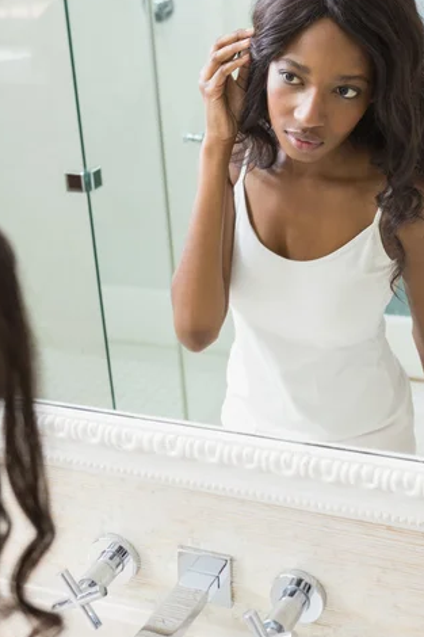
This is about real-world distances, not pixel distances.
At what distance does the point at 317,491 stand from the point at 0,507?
0.33 m

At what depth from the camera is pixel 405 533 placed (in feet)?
2.87

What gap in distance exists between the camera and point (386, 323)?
88 centimetres

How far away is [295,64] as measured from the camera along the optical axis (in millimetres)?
826

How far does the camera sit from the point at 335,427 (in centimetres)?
90

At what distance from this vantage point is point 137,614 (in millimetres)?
1016

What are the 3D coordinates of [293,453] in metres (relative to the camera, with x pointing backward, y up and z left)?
(-0.88, -0.12, -0.07)

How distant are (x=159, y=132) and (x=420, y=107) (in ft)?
0.82

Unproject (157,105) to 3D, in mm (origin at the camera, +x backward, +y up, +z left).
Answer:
(-918, 189, 48)

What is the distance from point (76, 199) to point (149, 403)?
0.21 meters

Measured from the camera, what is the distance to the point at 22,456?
71 cm

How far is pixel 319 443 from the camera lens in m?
0.89

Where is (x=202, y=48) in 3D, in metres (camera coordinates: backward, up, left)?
(-0.88, 0.23, 0.01)

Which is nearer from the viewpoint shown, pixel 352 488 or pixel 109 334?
pixel 352 488

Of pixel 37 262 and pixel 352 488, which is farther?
pixel 37 262

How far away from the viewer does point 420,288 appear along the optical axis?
823mm

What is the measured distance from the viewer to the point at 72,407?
1.00 metres

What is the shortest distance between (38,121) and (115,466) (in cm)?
34

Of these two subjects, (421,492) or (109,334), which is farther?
(109,334)

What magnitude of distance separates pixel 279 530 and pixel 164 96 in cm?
40

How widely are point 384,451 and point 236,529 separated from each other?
170 millimetres
